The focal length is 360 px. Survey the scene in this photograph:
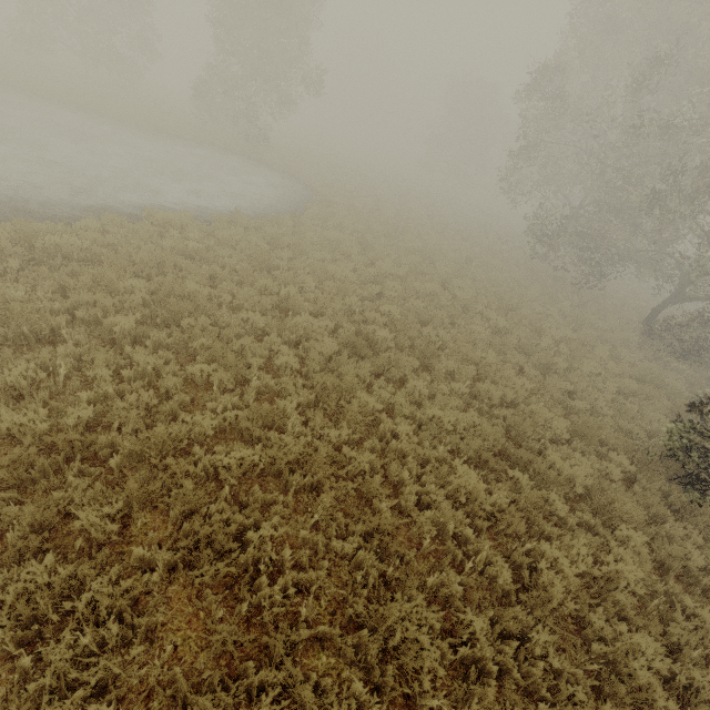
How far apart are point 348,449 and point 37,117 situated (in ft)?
78.8

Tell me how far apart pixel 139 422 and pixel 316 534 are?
3.14 meters

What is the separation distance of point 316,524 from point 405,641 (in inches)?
69.9

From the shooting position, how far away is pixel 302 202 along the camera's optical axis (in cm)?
2011

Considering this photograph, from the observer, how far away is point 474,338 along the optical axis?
11562 mm

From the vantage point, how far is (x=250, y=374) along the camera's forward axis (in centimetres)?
700

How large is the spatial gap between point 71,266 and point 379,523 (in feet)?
26.4

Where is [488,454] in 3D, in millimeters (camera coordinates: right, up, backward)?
(2543, -1889, -6754)

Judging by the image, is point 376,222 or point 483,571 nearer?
point 483,571

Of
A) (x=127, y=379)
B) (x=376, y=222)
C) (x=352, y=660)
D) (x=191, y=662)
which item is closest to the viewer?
(x=191, y=662)

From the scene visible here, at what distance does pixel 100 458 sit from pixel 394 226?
61.7 feet

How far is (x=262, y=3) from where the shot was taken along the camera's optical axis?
68.9 feet

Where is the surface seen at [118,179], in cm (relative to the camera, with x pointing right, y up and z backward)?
(-956, 710, -1434)

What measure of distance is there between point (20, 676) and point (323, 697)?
9.09 feet

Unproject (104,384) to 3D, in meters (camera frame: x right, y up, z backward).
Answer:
(-3.91, -0.46, -5.54)

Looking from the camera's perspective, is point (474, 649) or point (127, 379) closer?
point (474, 649)

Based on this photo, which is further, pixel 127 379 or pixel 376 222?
pixel 376 222

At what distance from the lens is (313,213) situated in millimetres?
16516

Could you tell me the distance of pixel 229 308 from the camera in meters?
9.02

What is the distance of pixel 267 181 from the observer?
21812mm

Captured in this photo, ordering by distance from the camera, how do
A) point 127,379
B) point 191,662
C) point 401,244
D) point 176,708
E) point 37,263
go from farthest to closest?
1. point 401,244
2. point 37,263
3. point 127,379
4. point 191,662
5. point 176,708
